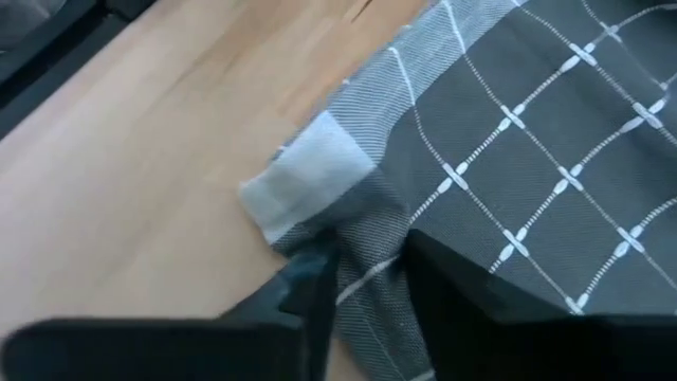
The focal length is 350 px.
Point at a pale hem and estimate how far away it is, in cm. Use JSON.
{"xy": [307, 174], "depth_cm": 10.5}
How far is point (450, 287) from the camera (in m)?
0.076
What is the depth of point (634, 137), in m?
0.127
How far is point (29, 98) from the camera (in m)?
0.102
